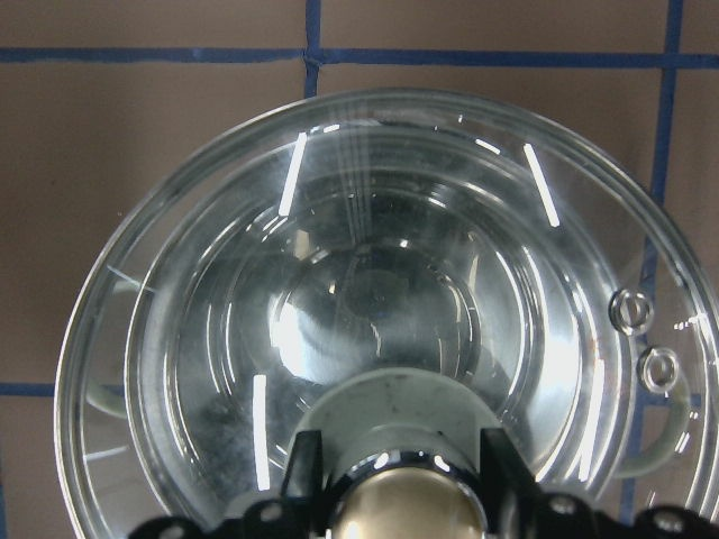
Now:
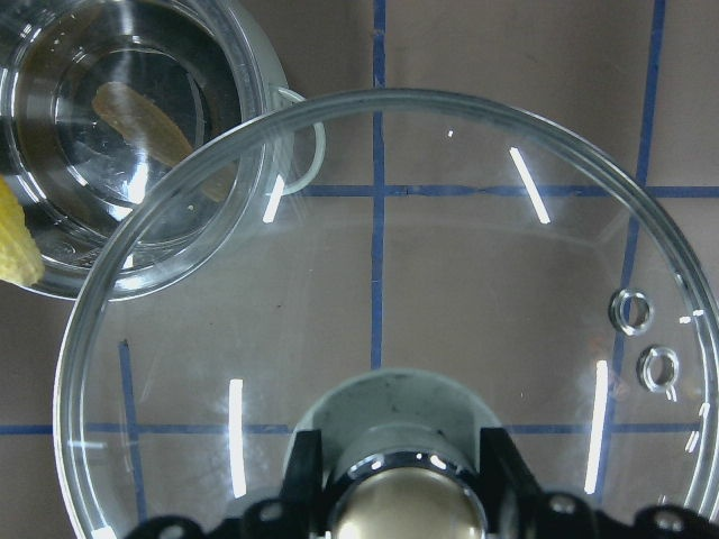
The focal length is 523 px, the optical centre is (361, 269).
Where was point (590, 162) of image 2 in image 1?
moved
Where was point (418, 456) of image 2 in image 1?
moved
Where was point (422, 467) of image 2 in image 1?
moved
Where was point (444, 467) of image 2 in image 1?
moved
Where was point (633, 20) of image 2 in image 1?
out of view
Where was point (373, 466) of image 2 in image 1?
moved
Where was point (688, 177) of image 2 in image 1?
out of view
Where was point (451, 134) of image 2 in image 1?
out of view
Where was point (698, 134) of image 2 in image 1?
out of view
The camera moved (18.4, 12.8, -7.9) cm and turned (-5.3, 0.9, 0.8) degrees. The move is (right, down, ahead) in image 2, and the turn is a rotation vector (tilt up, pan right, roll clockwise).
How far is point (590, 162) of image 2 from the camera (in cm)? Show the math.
In image 1: it moved, so can't triangulate
Depth by eye ~ 18.9 cm
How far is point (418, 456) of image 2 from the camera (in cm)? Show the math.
In image 1: it moved, so can't triangulate
Depth by eye ~ 13.0 cm
